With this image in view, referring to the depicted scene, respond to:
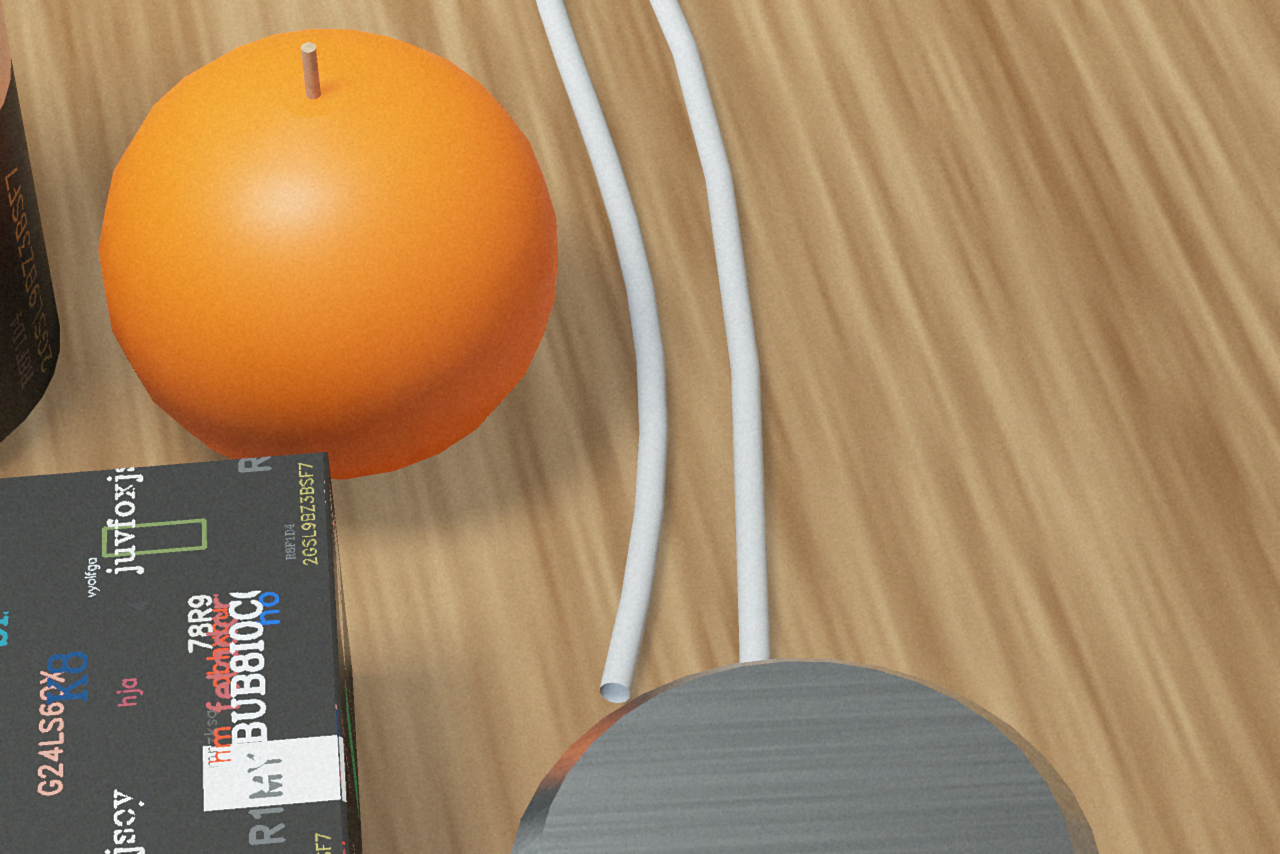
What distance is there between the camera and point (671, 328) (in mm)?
670

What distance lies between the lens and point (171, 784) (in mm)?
527

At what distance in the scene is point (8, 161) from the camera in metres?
0.616

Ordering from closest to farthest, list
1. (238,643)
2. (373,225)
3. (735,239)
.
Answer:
(238,643), (373,225), (735,239)

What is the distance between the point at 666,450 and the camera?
64.3cm

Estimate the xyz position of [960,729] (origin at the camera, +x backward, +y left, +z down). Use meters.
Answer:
(-0.461, -0.041, 0.038)

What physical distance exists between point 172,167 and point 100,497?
0.216 ft

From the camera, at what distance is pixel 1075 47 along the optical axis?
723 mm

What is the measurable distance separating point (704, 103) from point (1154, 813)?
0.604ft

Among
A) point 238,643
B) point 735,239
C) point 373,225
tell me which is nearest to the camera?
point 238,643

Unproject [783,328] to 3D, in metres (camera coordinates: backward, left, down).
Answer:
(-0.669, -0.026, -0.018)

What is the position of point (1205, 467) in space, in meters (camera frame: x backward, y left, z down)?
(-0.643, -0.100, 0.007)

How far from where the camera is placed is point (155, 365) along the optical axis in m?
0.612

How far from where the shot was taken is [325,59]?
0.613m

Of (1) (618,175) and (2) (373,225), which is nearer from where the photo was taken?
(2) (373,225)

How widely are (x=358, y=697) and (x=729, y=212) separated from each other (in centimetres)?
13.0

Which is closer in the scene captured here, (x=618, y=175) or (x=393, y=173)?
(x=393, y=173)

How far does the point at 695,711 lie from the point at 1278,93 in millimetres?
293

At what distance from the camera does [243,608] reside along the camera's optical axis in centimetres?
55.0

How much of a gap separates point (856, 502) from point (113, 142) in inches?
6.72

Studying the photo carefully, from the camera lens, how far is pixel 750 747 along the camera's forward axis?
1.509 feet

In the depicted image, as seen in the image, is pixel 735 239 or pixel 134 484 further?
pixel 735 239
